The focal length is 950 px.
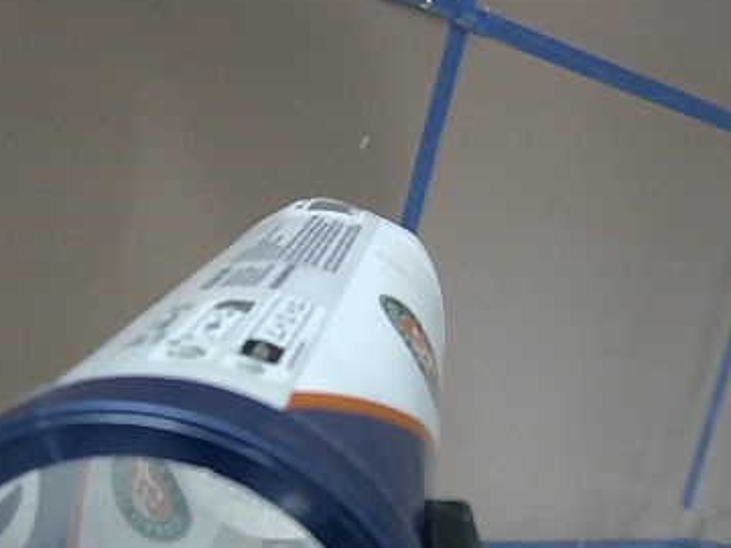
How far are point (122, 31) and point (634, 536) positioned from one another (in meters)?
0.392

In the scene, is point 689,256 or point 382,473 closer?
point 382,473

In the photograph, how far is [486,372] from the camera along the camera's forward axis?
44.7cm

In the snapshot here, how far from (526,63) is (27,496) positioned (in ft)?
1.017

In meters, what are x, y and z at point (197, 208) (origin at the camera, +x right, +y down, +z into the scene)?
(-0.062, -0.024, 0.352)

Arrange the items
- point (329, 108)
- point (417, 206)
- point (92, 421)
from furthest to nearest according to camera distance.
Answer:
point (417, 206), point (329, 108), point (92, 421)

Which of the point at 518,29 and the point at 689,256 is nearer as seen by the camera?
the point at 518,29

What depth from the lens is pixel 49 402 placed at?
132mm

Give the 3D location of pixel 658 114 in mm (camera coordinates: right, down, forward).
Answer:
(142, -77, 467)

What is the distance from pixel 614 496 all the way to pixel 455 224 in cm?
20.1

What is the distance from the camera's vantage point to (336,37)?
0.366m

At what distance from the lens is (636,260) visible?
1.586 ft

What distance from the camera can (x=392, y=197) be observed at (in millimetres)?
396

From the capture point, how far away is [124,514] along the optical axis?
0.190 meters

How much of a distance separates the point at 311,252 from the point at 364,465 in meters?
0.078

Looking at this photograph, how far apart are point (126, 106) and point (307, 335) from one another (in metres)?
0.190

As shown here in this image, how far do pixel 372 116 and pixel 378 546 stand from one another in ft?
0.900

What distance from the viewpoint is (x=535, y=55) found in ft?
1.375

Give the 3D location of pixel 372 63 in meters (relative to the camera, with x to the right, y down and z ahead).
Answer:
(0.003, -0.082, 0.377)

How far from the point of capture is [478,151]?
0.415 meters

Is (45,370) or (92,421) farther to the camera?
(45,370)

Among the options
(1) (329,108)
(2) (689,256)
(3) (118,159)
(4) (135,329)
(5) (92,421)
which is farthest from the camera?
(2) (689,256)

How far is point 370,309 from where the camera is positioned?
0.191m
